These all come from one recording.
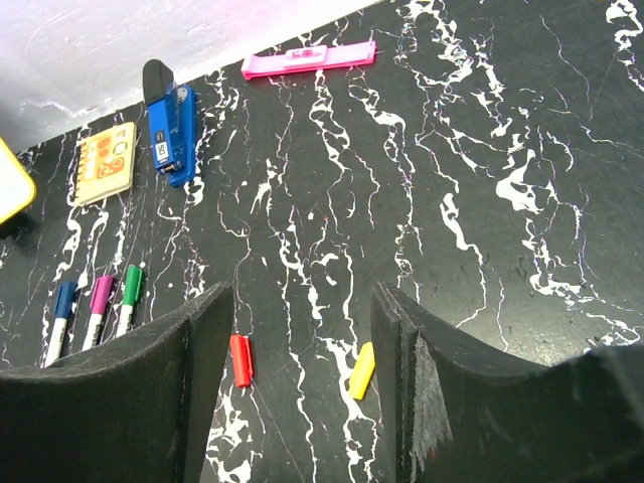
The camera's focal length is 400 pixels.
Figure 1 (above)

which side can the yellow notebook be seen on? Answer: left
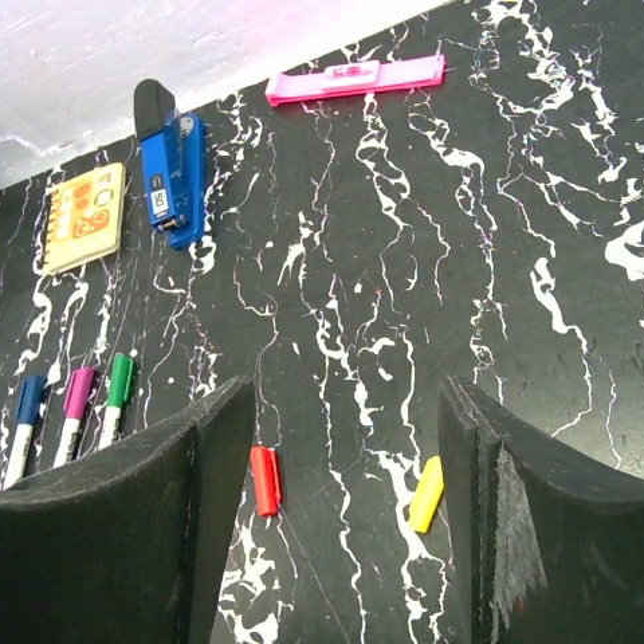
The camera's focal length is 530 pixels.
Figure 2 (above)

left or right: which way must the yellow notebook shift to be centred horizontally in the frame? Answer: right
